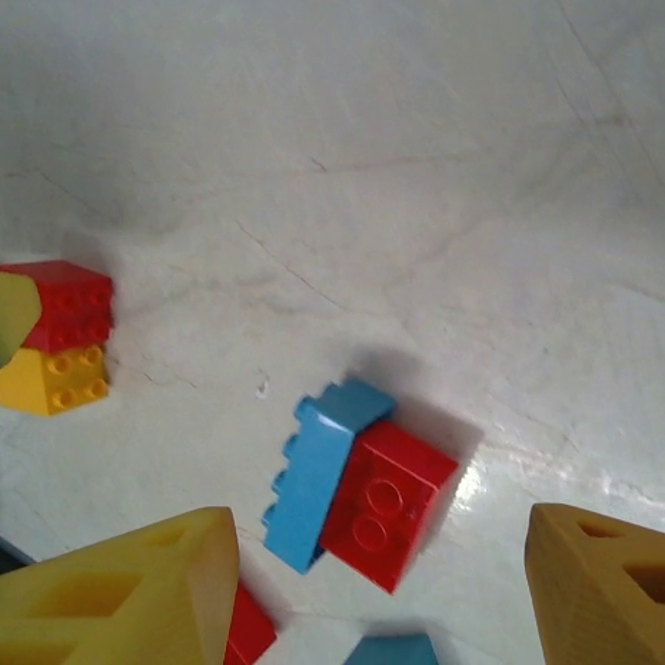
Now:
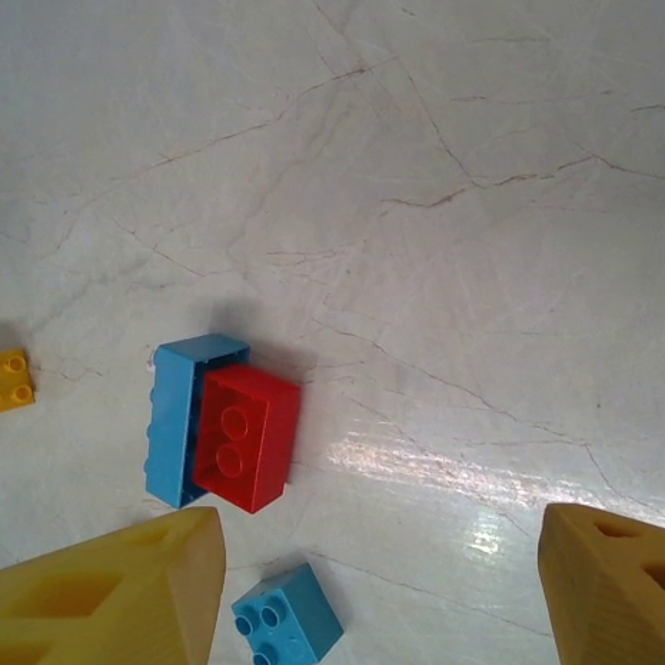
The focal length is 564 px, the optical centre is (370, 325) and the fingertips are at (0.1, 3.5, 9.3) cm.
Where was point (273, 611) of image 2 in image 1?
out of view
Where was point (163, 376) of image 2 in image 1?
[311, 438]
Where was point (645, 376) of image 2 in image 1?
out of view
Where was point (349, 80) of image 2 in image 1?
[597, 129]
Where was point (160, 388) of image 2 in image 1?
[304, 448]
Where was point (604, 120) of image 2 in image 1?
out of view
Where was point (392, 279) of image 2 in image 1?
[604, 372]
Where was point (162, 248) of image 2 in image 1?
[298, 268]
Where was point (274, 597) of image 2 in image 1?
[383, 661]
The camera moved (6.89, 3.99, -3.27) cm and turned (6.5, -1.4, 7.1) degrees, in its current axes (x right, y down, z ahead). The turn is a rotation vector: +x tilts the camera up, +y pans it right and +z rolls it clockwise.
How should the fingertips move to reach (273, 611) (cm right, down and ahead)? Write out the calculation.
Same point in image 1: out of view, so can't triangulate
Depth by eye ≈ 22.2 cm
Right of the camera ≈ -3.9 cm
Down from the camera ≈ 11.4 cm
Offset = (right, down, depth) - fingertips = (-3.9, 11.4, 22.2) - (0.1, 3.5, 9.3) = (-4.0, 7.9, 12.9) cm
Between the fingers? no
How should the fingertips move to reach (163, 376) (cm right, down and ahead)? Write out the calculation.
Same point in image 1: (311, 438)
Lens distortion: small
With the camera's turn undone = (311, 438) rotated by (-6.5, 1.4, -7.1) degrees = (342, 512)
Parallax in x = 342 - 163 = 179 px
Pixels from centre = 342 - 370 = -28 px
Depth = (focal length * move right - pixels from centre * move ahead) / parallax = (564 * 6.89 - (-28) * (-3.27)) / 179 = (3885.96 - 91.56) / 179 = 3794.4 / 179 = 21.2 cm
Right of the camera = (x - centre x) * depth / focal length = (163 - 370) * 21.2 / 564 = -7.8 cm
Down from the camera = (y - centre y) * depth / focal length = (376 - 325) * 21.2 / 564 = 1.9 cm
Offset = (right, down, depth) - fingertips = (-7.8, 1.9, 21.2) - (0.1, 3.5, 9.3) = (-7.9, -1.6, 11.9) cm
Between the fingers? no
